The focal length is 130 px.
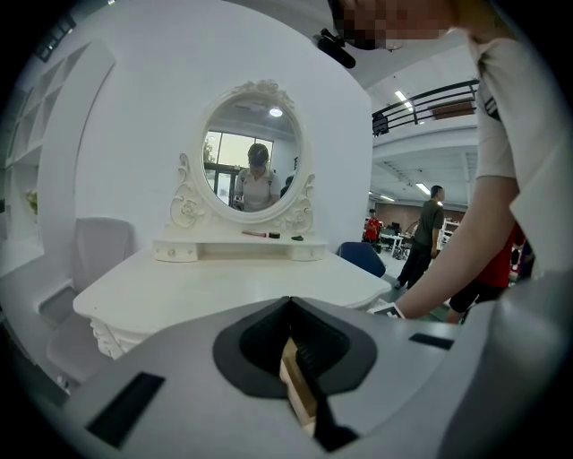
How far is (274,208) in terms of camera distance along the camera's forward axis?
0.61m

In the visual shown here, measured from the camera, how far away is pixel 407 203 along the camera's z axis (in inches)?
157.03

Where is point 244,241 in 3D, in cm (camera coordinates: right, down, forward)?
(-15.7, 4.3, 48.8)

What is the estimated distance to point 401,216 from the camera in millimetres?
4215

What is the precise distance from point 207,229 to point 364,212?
0.98 meters

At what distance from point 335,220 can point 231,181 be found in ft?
1.97

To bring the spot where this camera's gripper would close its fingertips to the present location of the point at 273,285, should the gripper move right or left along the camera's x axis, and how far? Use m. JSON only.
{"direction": "left", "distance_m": 0.049}

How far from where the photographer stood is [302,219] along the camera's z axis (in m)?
0.66

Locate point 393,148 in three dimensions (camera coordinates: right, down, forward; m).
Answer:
(2.026, -1.561, 1.949)

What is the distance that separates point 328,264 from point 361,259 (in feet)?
1.35

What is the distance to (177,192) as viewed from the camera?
1.466 ft

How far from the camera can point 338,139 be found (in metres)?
0.68

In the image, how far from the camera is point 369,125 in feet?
2.52

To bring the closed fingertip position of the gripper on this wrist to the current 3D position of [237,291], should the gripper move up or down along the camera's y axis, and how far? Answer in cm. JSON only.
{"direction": "down", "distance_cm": 11.5}

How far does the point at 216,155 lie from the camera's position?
0.50 meters

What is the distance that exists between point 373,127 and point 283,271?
3.75 meters

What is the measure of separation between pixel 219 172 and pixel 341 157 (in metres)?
0.67

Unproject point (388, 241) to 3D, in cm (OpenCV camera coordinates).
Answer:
(393.4, 44.6, 455.0)

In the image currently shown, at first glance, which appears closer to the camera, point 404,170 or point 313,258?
point 313,258

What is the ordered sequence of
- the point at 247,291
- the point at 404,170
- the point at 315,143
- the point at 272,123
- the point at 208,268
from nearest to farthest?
the point at 247,291, the point at 208,268, the point at 272,123, the point at 315,143, the point at 404,170

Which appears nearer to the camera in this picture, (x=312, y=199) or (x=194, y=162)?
(x=194, y=162)

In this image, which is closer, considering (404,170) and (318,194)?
(318,194)

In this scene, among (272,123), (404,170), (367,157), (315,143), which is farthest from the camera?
(404,170)

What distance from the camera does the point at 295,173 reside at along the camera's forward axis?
2.072 ft

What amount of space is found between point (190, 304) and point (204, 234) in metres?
0.31

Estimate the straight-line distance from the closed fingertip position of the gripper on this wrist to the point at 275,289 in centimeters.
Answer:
29.3

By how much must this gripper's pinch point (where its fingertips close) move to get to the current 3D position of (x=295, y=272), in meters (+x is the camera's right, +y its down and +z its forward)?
(0.024, 0.104, 0.373)
